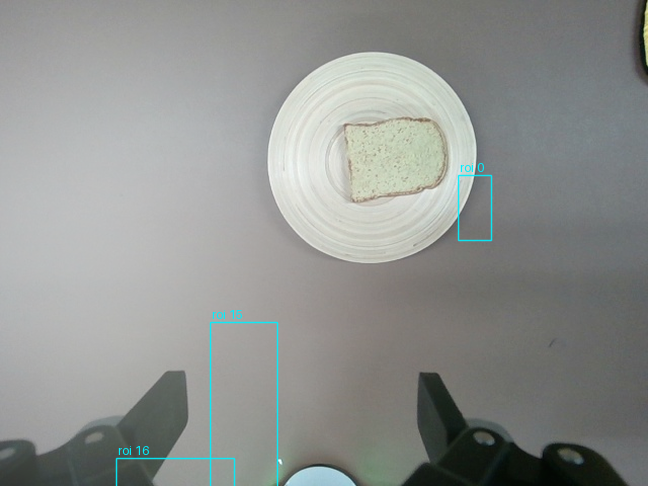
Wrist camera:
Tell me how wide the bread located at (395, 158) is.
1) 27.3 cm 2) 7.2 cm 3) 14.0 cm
3)
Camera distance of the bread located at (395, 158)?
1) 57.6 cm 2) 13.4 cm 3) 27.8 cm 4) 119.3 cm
1)
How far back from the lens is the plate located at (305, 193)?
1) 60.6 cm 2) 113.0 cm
1)
